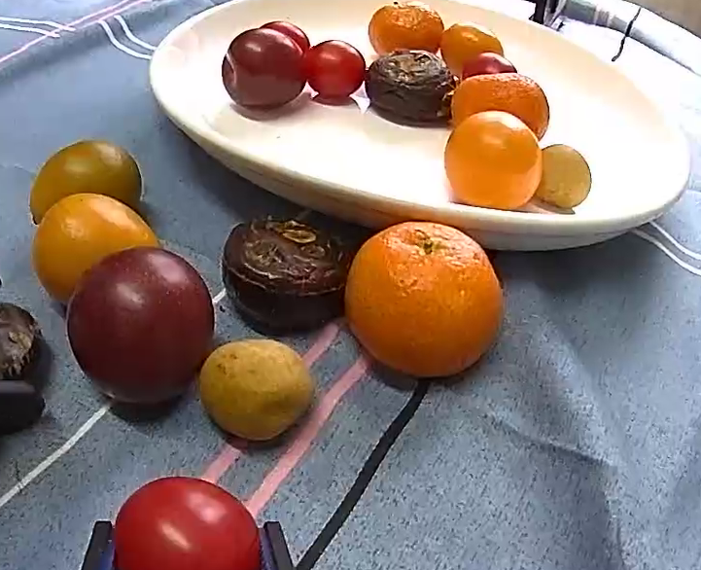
- How far is pixel <363, 256> from where the picture was taken? (Unit: mm)
= 170
- Where along the depth axis is the red tomato at <186, 550>, counting from the camera? (Unit: mm)
= 96
- Determine the distance from the red tomato at <186, 550> to the white oval plate at <633, 212>. (Unit: mm)
= 178
- From where this photo was taken, how far away is the dark red fruit at <138, 323>? (Unit: mm)
= 140
